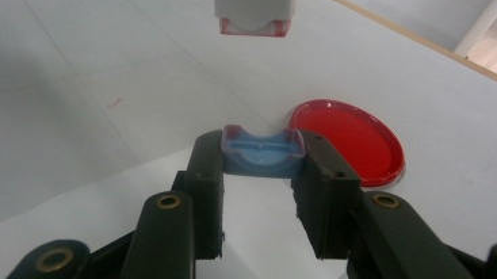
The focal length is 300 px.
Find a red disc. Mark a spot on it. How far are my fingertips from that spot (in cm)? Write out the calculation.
Where the fingertips would meet: pixel (255, 160), depth ≈ 11.2 cm
Red disc: pixel (367, 144), depth ≈ 18.9 cm
Forward = object depth - fingertip depth = 18.9 - 11.2 = 7.7 cm
Right of the fingertips ≈ 7.8 cm
Down from the fingertips ≈ -0.5 cm
Straight-line distance = √(forward² + right² + down²) = √(7.7² + 7.8² + (-0.5)²) = 11.0 cm
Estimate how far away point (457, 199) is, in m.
0.188
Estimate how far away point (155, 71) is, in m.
0.227
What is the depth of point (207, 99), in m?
0.214
